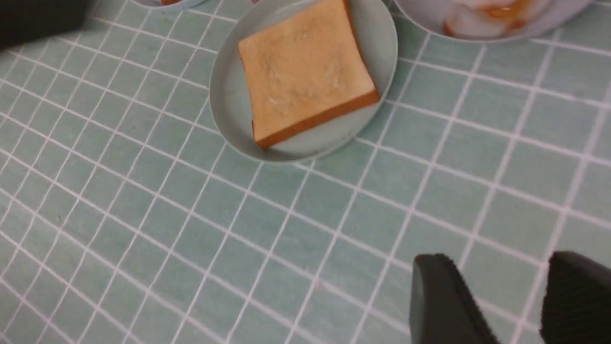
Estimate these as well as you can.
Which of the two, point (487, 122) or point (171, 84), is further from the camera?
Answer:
Point (171, 84).
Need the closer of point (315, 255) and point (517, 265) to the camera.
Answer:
Point (517, 265).
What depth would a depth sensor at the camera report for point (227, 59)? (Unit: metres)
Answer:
0.498 metres.
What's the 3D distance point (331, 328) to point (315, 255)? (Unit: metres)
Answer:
0.058 metres.
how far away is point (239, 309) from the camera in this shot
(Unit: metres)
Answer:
0.412 metres.
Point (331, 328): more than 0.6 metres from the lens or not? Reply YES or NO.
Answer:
NO.
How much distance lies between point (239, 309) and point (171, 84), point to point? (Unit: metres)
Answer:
0.262 metres.
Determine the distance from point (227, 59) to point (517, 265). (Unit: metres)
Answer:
0.325 metres.
